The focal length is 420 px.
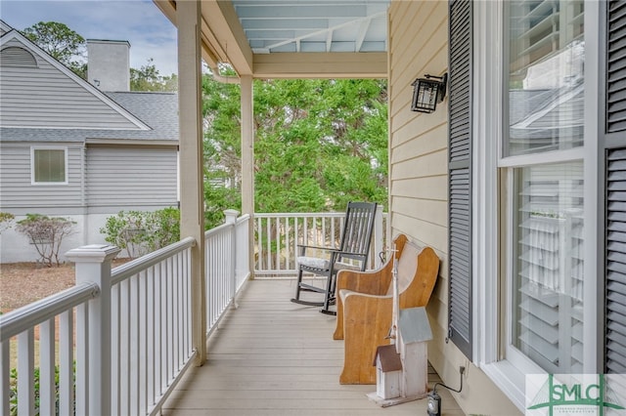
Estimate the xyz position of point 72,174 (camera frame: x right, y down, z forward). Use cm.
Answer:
(-165, -23, 291)

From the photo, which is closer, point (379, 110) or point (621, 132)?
point (621, 132)

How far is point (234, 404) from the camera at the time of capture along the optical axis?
2.42m

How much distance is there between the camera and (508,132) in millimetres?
1910

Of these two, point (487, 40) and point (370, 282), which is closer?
point (487, 40)

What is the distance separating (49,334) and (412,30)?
124 inches

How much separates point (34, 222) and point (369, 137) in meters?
7.42

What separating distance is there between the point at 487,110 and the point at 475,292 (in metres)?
0.87

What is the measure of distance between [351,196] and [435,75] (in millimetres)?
6186

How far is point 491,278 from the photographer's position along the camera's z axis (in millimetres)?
1978

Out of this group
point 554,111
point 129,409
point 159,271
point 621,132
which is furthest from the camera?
point 159,271

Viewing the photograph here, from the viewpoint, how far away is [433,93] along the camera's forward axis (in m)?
2.61

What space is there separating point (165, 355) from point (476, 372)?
5.44 ft

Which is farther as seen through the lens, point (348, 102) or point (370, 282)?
point (348, 102)

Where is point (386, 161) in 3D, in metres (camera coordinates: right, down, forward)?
(1.52, -0.96, 8.74)

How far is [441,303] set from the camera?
270 centimetres

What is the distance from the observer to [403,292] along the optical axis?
2.65 m

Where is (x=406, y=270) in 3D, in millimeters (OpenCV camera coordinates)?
(693, 468, 3152)

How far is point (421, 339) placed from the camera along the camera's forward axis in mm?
2393

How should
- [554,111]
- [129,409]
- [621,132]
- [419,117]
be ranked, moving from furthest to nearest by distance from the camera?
[419,117]
[129,409]
[554,111]
[621,132]

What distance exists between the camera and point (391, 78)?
4266 mm

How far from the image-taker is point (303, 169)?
880cm

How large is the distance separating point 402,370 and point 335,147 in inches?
273
